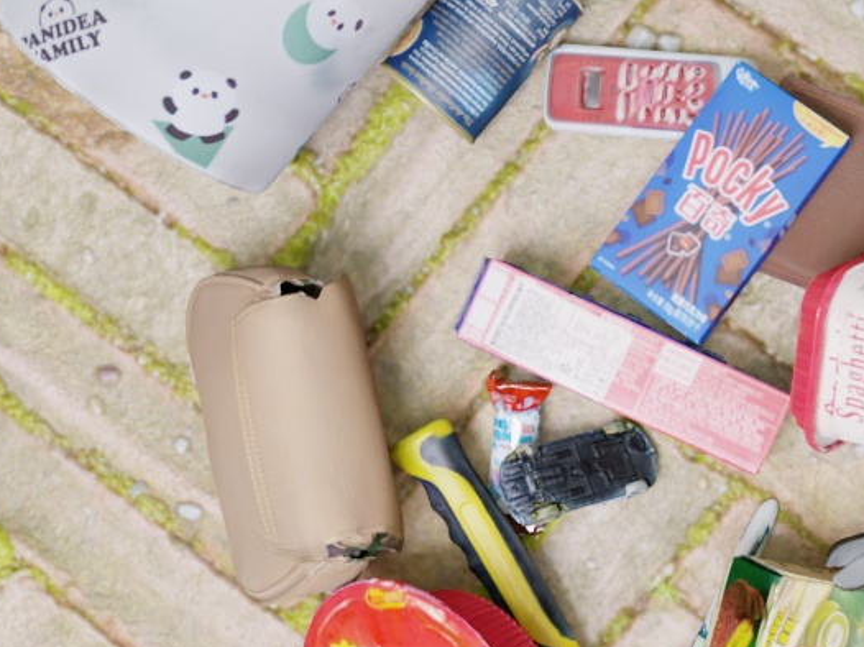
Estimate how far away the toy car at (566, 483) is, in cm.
93.4
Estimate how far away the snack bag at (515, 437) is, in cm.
95.3
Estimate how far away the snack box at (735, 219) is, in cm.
92.4
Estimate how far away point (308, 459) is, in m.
0.859
